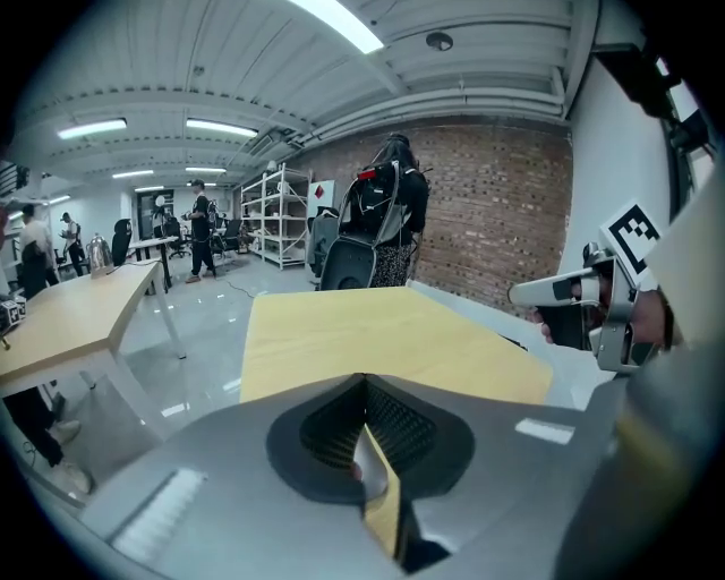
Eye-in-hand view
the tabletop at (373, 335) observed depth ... 0.4 metres
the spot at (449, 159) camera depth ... 1.6 metres
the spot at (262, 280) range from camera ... 2.5 metres
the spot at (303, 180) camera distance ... 3.1 metres
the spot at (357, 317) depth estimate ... 0.4 metres
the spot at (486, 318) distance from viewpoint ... 1.7 metres
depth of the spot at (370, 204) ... 0.8 metres
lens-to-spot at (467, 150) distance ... 1.4 metres
